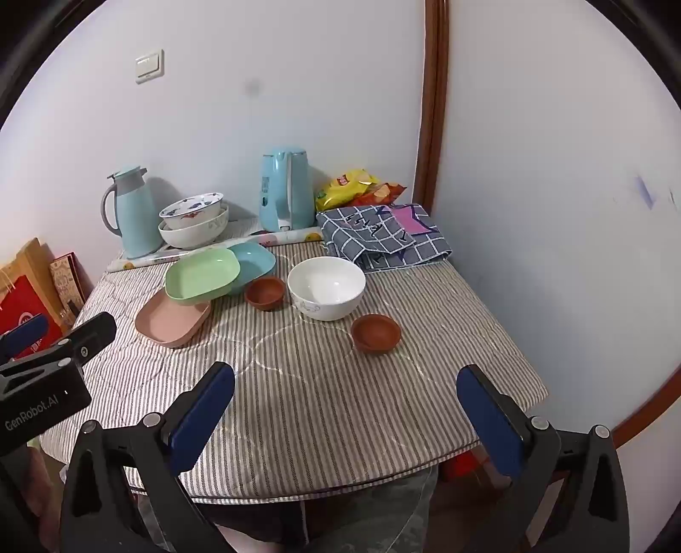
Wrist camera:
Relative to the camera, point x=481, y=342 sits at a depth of 38.9 centimeters.
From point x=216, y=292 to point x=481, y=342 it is 43.7 centimeters.
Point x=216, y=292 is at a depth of 37.9 centimeters.
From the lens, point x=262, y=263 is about 51.4 centimeters away.
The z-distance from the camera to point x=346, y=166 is 70.8 centimeters.
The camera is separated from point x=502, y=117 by 40.7 centimeters.
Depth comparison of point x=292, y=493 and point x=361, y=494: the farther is point x=361, y=494.
